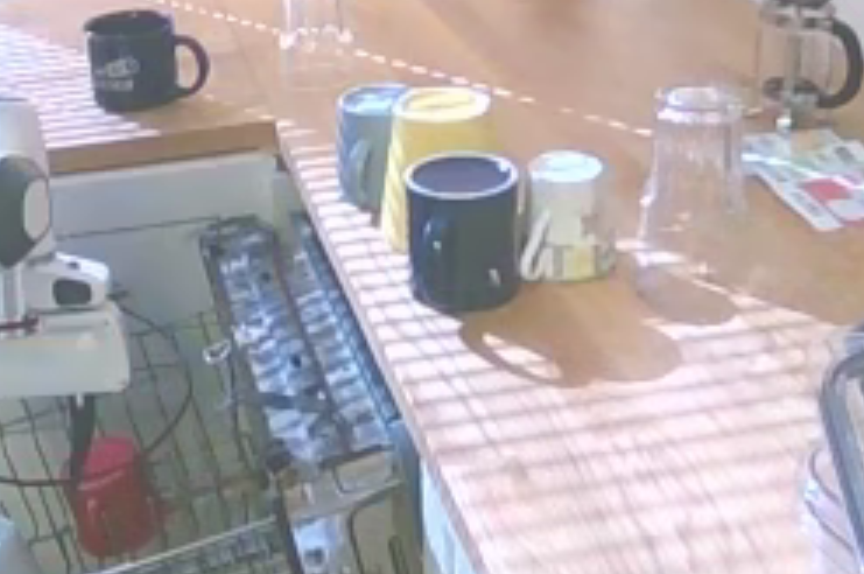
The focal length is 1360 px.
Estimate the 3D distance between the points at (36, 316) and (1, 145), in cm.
16.8
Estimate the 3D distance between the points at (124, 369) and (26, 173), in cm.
20.9
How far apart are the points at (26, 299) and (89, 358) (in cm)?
7.8
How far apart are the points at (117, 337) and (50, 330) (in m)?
0.057
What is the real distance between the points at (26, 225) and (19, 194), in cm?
2.6
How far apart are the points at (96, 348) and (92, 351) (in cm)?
0.4
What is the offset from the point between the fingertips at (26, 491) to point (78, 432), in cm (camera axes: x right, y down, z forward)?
4.9, -5.5, -1.7
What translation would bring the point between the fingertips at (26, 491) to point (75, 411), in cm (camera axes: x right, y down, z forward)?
4.6, -7.4, -2.1
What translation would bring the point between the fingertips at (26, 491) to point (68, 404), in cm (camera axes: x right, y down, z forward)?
4.1, -8.0, -2.2
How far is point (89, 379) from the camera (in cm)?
115.3
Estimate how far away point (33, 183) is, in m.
1.048
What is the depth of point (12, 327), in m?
1.128
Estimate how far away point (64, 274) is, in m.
1.128
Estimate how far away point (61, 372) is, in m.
1.151
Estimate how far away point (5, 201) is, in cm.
101.3
